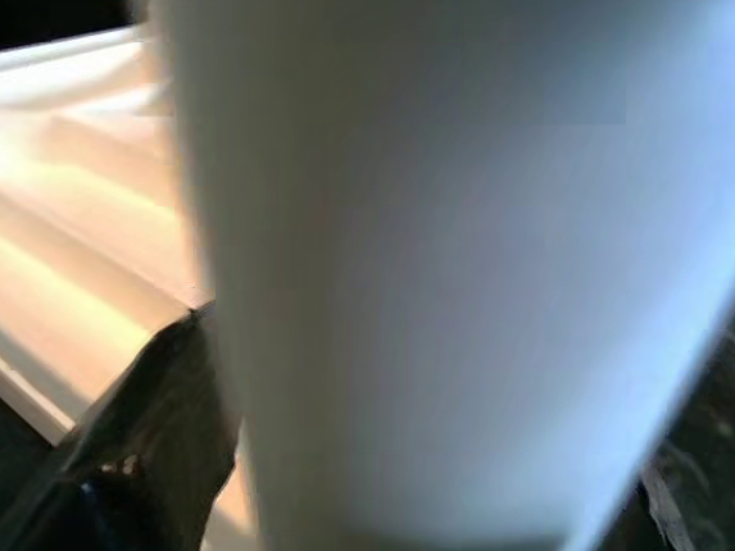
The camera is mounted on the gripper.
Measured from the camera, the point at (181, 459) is 66 mm away.
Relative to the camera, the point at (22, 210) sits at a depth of 222 mm.
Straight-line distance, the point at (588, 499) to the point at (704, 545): 15 mm.
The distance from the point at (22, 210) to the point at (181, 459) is 206 mm.
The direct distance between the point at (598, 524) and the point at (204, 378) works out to 54 mm.
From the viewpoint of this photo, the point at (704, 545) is 61 mm away.
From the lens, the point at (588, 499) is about 61 mm away.
